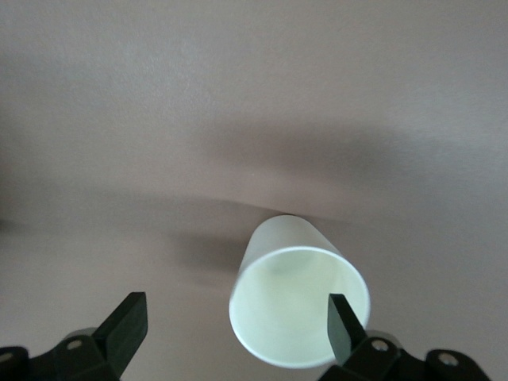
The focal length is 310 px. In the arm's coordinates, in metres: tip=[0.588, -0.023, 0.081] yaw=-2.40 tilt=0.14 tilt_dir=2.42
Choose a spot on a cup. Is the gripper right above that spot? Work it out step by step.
Cup: at (294, 321)
Spot straight below the gripper: (237, 304)
Gap right in the image: about 0.035 m
Gap up in the image: about -0.030 m
Image right, in the arm's axes = (cos(yaw), sin(yaw)) = (cos(-2.40), sin(-2.40)) = (-0.737, -0.675)
Image up, in the arm's axes = (-sin(yaw), cos(yaw)) = (0.675, -0.737)
Move = gap right * image right + gap up * image up = 0.035 * (-0.737, -0.675) + (-0.030) * (0.675, -0.737) = (-0.046, -0.002) m
Goal = tip + move = (0.588, -0.023) + (-0.046, -0.002) = (0.542, -0.025) m
Distance to move = sqrt((-0.046)^2 + (-0.002)^2) = 0.046 m
Lined up (within 0.02 m)? 0.046 >= 0.02, so no
